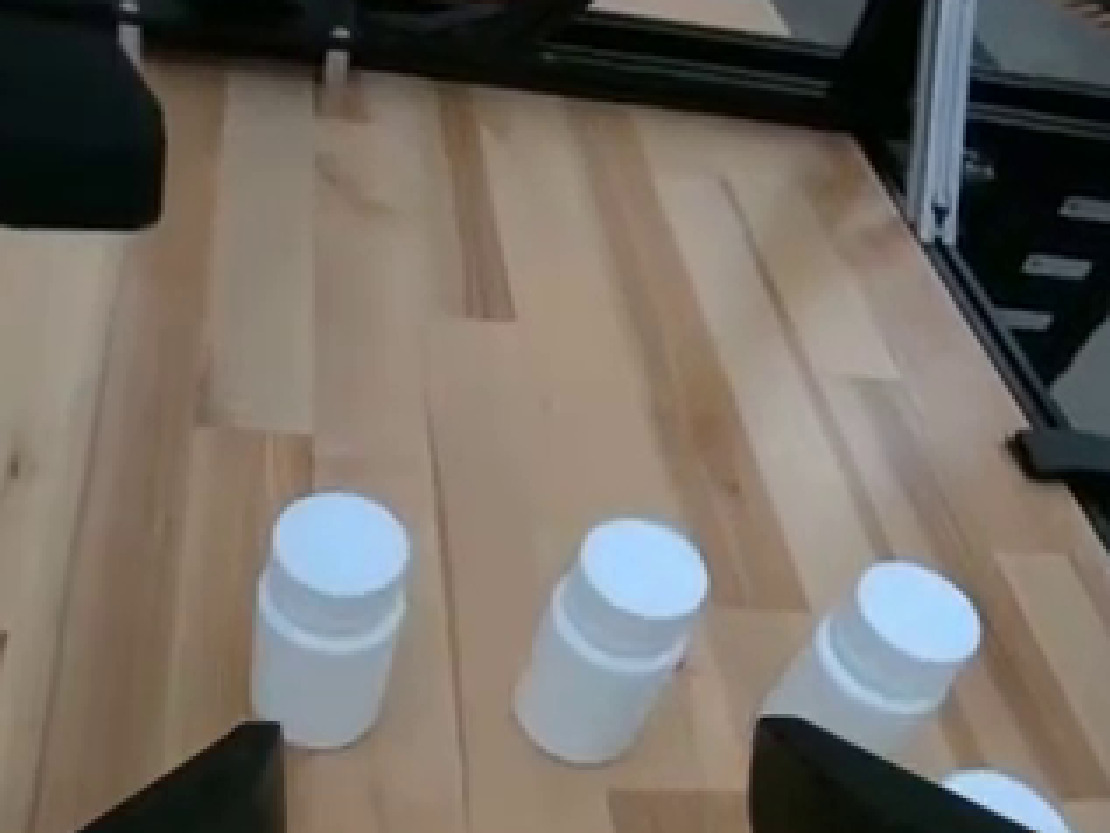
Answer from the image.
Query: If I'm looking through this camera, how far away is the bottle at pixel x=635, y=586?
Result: Around 0.301 m.
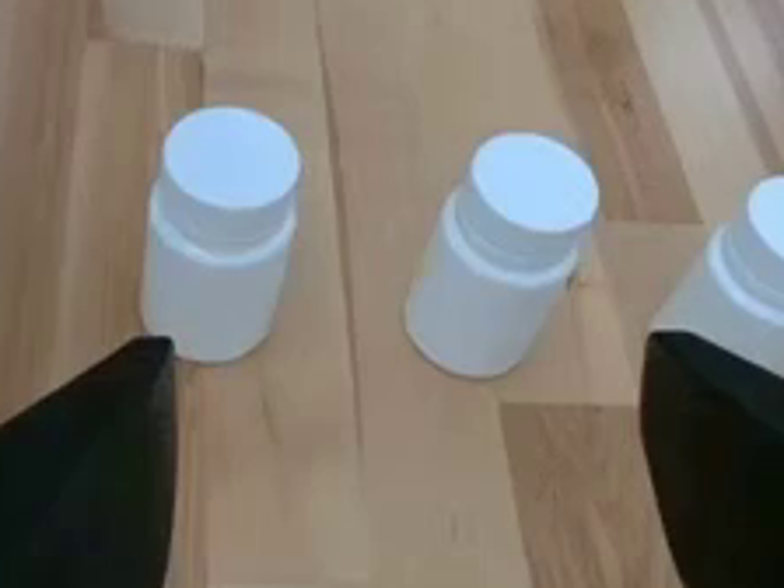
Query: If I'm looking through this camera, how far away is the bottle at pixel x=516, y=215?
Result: Around 0.296 m.
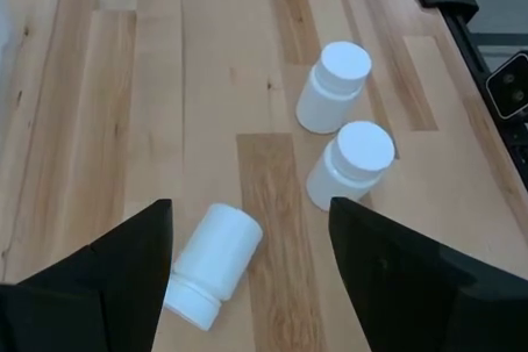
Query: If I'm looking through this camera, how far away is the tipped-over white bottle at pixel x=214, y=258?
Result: Around 0.223 m.
